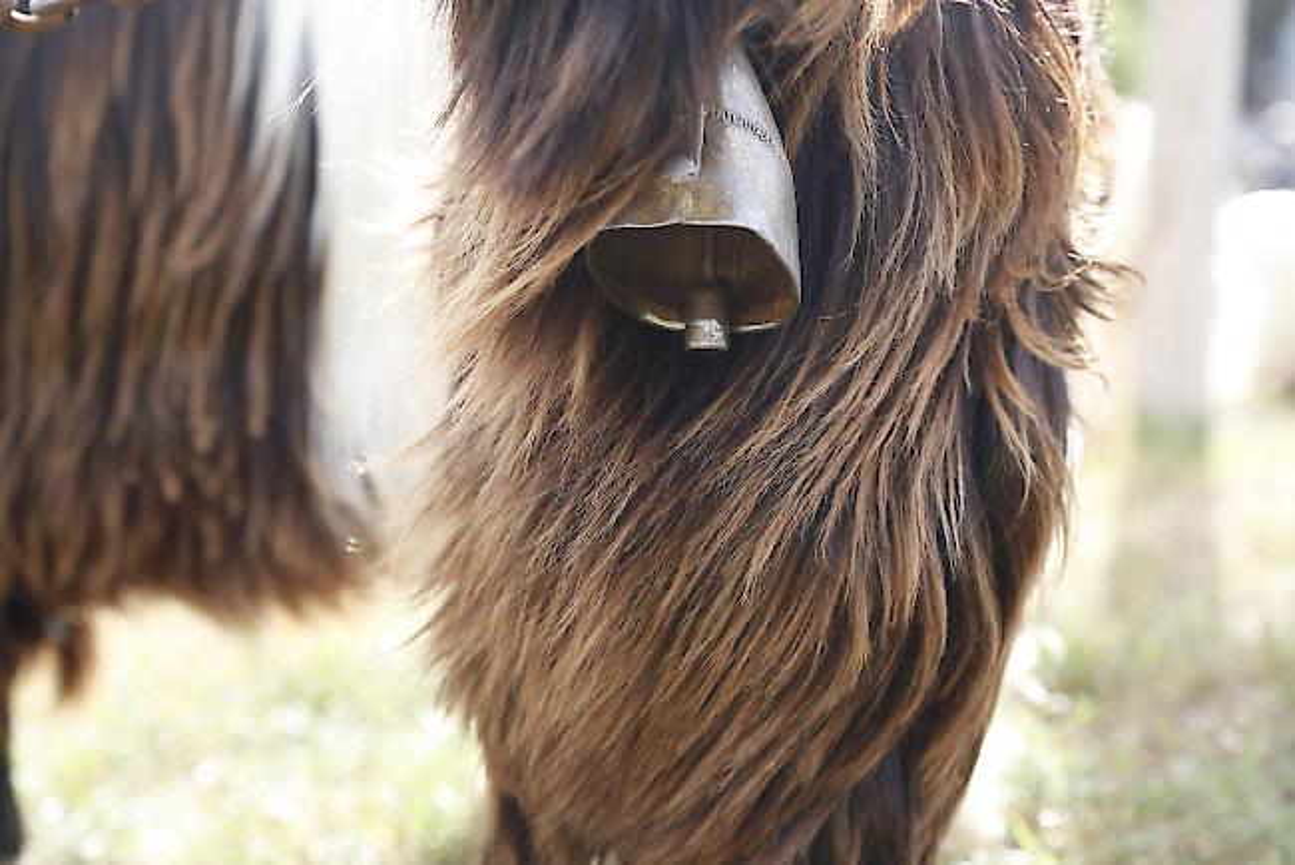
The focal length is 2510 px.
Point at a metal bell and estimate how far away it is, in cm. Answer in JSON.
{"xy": [710, 226], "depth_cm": 108.0}
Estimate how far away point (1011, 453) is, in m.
1.21
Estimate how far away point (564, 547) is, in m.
1.20
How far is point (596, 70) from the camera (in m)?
1.06
